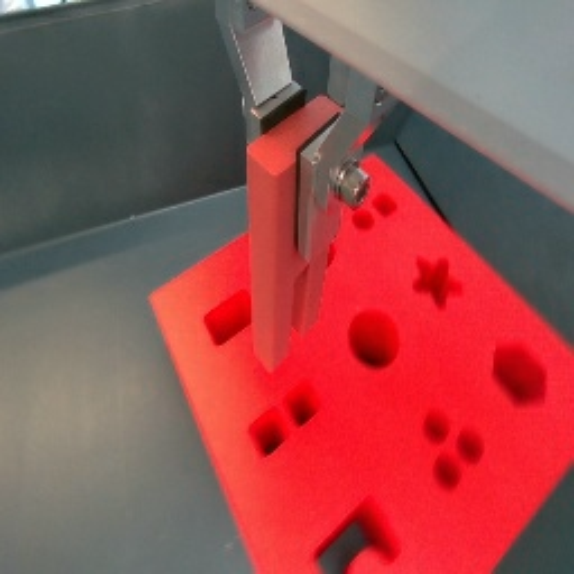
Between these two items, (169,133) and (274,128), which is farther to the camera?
(169,133)

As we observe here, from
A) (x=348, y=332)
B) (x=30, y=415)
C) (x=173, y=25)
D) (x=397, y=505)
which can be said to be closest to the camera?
(x=397, y=505)

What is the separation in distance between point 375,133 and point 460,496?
0.312 metres

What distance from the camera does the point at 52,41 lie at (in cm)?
28.9

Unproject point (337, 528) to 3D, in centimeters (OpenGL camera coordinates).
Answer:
(3.1, -10.0, -19.2)

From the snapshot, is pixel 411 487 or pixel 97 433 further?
pixel 97 433

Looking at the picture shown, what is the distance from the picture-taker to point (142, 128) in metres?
0.340

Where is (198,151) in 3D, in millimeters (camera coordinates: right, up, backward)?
(-86, 107, -366)

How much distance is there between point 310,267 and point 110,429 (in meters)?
0.200

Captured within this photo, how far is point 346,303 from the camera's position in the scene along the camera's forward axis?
25.8 cm

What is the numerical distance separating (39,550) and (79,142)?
0.257 m

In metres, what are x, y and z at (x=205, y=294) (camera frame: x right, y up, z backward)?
(-0.057, -0.005, -0.265)

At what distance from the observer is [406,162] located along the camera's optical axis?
1.344 feet

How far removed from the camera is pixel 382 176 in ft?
1.064

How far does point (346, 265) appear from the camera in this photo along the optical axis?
276mm

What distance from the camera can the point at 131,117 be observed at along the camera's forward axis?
0.333 m

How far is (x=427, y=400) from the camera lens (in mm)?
223

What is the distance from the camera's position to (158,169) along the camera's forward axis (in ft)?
1.186

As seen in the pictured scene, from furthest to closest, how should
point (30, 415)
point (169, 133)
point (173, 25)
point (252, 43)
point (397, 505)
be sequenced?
point (169, 133), point (173, 25), point (30, 415), point (397, 505), point (252, 43)

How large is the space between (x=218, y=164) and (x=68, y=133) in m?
0.142

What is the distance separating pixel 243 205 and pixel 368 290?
0.173 metres

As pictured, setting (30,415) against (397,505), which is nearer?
(397,505)

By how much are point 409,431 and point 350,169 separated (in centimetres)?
14.9
